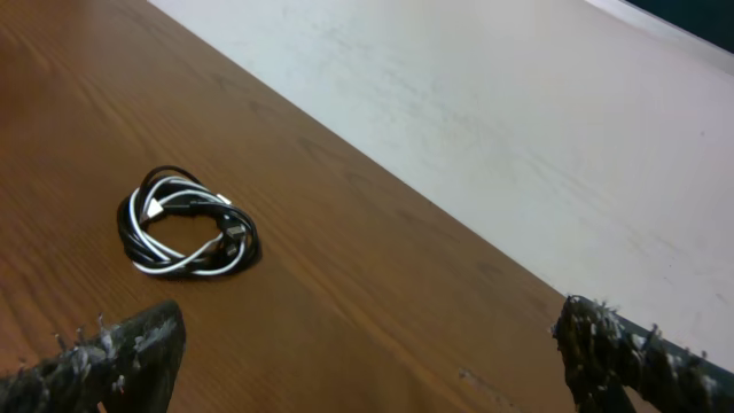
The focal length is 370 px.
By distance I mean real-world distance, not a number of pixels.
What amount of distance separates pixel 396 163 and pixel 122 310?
46.9 cm

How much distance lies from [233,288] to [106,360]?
247 millimetres

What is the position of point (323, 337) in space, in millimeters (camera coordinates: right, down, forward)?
(-33, 110, 306)

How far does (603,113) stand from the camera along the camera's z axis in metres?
0.499

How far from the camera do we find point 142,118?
43.6cm

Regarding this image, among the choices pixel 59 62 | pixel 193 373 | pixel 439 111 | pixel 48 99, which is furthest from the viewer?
pixel 439 111

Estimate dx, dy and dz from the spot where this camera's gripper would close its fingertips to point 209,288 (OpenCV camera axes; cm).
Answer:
(-12.2, 3.1, 19.9)

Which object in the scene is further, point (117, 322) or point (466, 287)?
point (466, 287)

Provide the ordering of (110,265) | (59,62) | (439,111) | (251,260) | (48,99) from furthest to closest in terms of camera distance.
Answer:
(439,111)
(59,62)
(48,99)
(251,260)
(110,265)

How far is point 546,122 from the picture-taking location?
530 millimetres

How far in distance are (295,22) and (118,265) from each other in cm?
52.8

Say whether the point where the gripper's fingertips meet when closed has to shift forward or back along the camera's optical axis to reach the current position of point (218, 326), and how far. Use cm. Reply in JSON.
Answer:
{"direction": "forward", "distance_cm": 17.8}

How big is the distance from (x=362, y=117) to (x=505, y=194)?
26.7 cm

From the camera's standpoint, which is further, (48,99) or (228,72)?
(228,72)

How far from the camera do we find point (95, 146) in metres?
0.363

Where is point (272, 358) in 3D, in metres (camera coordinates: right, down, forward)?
(-0.067, 0.113, 0.272)

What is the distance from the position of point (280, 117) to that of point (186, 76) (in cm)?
15.5

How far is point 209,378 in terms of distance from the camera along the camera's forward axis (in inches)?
9.47

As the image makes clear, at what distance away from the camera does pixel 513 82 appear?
53.4 centimetres

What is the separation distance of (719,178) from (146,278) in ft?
2.125

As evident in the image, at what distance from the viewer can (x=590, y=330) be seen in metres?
0.082

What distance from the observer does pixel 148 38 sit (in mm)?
629

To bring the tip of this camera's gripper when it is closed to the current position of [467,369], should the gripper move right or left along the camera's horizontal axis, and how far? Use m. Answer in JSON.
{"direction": "right", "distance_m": 0.098}

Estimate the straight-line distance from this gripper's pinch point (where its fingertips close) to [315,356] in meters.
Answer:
0.216

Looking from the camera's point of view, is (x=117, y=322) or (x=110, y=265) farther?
(x=110, y=265)

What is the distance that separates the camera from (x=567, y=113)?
516mm

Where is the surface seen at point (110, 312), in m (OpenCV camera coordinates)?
(-0.168, 0.072, 0.245)
